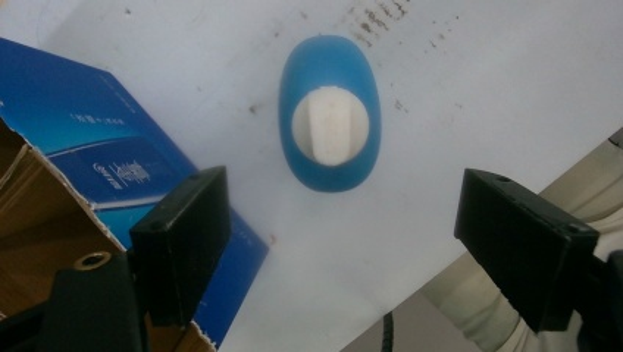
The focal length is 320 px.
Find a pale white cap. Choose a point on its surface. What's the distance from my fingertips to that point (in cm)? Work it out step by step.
Where the fingertips would meet: at (338, 197), depth ~ 11.4 cm
Pale white cap: at (329, 121), depth ~ 12.6 cm
Ahead = object depth - fingertip depth = 12.6 - 11.4 = 1.2 cm
Right of the fingertips ~ -0.3 cm
Down from the fingertips ~ -2.9 cm
Straight-line distance = sqrt(ahead**2 + right**2 + down**2) = sqrt(1.2**2 + (-0.3)**2 + (-2.9)**2) = 3.2 cm
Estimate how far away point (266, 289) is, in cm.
34.7
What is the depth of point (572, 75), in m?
0.303
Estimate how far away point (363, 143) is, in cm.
13.6
